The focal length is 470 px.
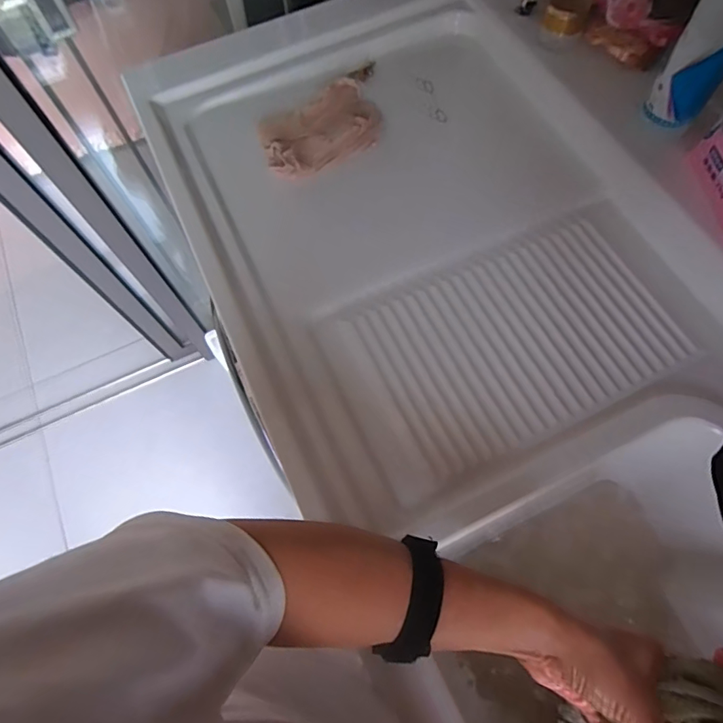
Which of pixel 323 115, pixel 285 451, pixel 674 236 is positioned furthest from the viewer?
pixel 323 115

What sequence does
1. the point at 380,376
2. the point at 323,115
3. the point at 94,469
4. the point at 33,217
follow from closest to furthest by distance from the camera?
the point at 380,376, the point at 323,115, the point at 33,217, the point at 94,469

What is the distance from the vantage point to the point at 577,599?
57.1 centimetres

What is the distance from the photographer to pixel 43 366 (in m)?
1.663

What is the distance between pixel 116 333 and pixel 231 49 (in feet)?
4.608

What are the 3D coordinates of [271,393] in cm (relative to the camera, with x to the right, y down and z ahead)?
(-8.8, 3.2, 46.4)

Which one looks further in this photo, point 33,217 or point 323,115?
point 33,217

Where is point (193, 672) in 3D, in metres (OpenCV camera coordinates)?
(-0.063, 0.117, 0.178)

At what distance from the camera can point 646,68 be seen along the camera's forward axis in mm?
596

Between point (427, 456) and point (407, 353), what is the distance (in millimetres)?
110

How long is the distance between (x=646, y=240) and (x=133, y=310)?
1122 mm

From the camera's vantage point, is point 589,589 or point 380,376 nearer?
point 380,376

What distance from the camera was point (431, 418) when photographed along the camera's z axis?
18.54 inches

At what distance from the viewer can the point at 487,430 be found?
18.29 inches

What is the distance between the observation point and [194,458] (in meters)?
1.356

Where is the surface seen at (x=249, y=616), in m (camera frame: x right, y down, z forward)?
(-0.053, 0.120, 0.223)

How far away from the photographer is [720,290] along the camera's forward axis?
1.720ft

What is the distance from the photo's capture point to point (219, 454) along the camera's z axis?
1362mm

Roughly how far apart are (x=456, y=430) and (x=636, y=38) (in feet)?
1.759

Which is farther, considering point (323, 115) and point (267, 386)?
point (323, 115)

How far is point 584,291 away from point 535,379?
0.127m

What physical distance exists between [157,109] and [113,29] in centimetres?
117.4

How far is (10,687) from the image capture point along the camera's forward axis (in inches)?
4.99
